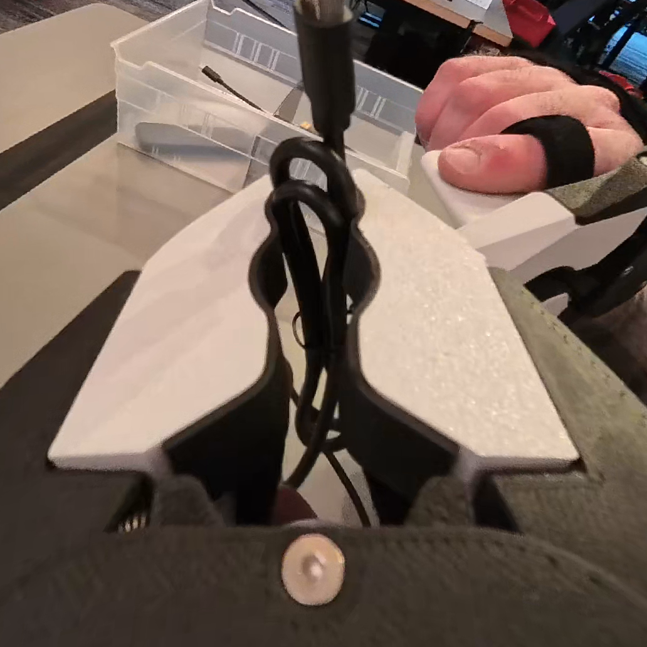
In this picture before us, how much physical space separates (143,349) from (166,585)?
3.5 cm

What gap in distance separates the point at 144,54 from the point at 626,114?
415 millimetres

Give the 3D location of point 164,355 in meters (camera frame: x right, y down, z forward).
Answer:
(-0.024, 0.004, 0.078)

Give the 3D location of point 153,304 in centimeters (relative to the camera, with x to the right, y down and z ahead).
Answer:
(-2.9, -0.4, 8.6)

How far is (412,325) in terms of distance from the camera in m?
0.08

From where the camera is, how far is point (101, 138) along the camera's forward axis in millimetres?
461

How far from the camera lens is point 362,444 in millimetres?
78

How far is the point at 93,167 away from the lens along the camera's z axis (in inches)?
17.11

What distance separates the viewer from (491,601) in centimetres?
5.4

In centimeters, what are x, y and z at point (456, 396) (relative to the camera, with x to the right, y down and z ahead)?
(1.8, 0.9, 7.4)

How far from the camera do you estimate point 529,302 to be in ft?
0.28

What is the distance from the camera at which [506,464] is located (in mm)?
67

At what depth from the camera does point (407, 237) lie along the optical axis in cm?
9.9

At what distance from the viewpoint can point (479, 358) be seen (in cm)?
7.9
